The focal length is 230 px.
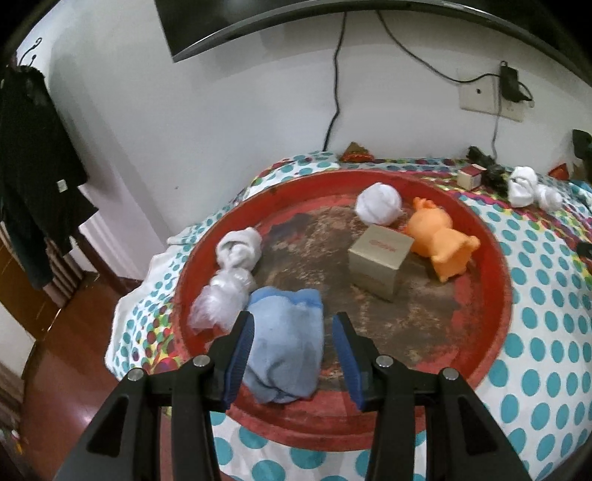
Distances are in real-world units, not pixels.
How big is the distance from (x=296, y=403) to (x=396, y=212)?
0.707ft

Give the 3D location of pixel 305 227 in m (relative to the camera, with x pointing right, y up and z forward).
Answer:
(0.012, 0.017, 0.296)

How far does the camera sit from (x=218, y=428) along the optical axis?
12.4cm

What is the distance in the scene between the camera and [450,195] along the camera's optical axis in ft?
0.734

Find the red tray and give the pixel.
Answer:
(494, 259)

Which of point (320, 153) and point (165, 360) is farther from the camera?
point (320, 153)

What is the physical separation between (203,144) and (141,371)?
0.556m

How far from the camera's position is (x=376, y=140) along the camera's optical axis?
1.341 feet

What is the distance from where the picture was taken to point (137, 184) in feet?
2.103

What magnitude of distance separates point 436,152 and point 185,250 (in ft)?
2.202

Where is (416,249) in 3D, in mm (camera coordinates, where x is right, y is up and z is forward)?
(120, -7, 205)

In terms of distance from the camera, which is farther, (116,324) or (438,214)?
(116,324)

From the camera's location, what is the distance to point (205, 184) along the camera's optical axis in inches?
23.02

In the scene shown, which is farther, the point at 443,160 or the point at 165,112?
the point at 165,112

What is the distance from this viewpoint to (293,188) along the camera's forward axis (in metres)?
0.329

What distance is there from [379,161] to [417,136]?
0.328ft

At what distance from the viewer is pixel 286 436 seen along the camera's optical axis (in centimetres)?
8.9

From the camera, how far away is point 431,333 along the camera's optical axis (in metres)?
0.150
